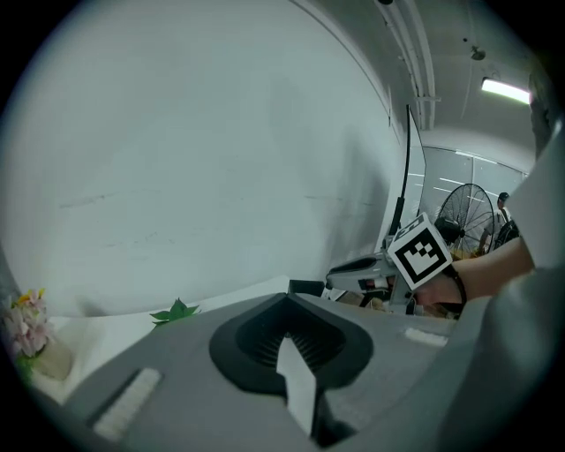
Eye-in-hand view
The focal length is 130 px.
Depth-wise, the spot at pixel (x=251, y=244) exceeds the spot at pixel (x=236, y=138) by 12.8cm.
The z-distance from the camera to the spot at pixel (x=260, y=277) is 50.7cm.
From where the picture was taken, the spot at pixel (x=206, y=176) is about 30.0cm away.
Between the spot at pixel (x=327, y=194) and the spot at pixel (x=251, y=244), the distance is 43.2cm.
